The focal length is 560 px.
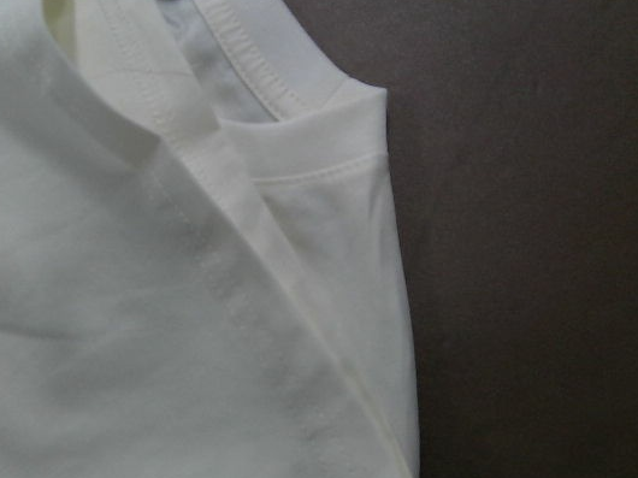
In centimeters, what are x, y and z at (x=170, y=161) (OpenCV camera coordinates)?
(-5.3, -2.7, 19.6)

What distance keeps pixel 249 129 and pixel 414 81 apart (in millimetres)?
59

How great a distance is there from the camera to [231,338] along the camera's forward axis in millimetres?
182

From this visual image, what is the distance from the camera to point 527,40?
0.624 feet

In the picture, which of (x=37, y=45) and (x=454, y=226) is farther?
(x=37, y=45)

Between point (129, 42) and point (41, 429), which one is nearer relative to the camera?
point (41, 429)

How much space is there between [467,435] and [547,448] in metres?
0.02

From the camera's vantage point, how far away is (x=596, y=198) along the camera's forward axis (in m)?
0.18

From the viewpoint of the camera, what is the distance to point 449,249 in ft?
0.59

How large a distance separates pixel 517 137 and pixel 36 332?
176mm

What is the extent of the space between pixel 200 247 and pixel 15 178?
77 millimetres

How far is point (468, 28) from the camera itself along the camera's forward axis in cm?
19.4

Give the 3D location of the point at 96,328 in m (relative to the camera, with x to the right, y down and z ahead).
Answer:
(-0.076, 0.031, 0.188)

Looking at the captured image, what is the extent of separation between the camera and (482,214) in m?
0.18

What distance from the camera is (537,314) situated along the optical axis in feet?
0.57

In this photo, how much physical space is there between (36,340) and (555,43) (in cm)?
20.3

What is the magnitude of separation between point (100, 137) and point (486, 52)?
139mm

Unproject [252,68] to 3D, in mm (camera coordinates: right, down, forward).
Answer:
(-24, -61, 200)

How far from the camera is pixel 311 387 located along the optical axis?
0.578ft

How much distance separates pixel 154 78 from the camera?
7.99 inches

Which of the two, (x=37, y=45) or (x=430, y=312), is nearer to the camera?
(x=430, y=312)
